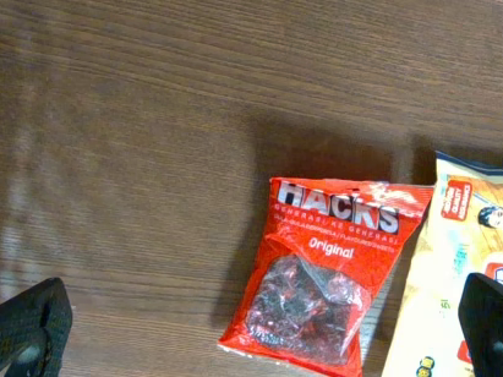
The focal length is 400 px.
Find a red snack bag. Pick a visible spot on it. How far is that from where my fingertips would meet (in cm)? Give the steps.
Where the fingertips would meet: pixel (264, 298), depth ≈ 9.5 cm
Red snack bag: pixel (342, 223), depth ≈ 27.8 cm
Forward = object depth - fingertip depth = 27.8 - 9.5 = 18.3 cm
Right of the fingertips ≈ 5.2 cm
Down from the fingertips ≈ 1.2 cm
Total distance = sqrt(forward^2 + right^2 + down^2) = sqrt(18.3^2 + 5.2^2 + 1.2^2) = 19.1 cm
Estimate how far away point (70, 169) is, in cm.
28.5
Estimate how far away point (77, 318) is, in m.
0.301
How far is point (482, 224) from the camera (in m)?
0.282
